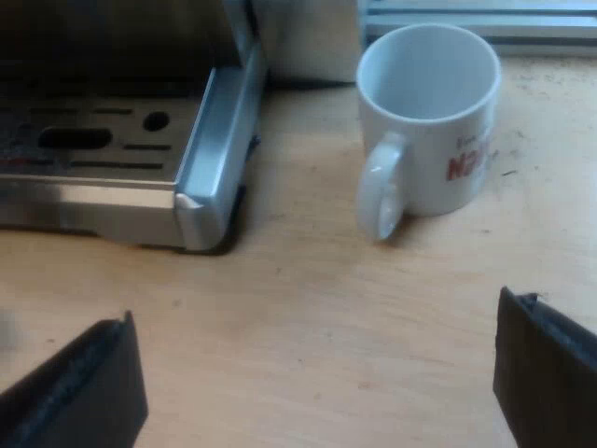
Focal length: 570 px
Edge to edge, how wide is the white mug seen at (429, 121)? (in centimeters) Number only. 7.3
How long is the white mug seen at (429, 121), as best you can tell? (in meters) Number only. 0.119
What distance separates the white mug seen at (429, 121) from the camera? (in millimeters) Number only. 308
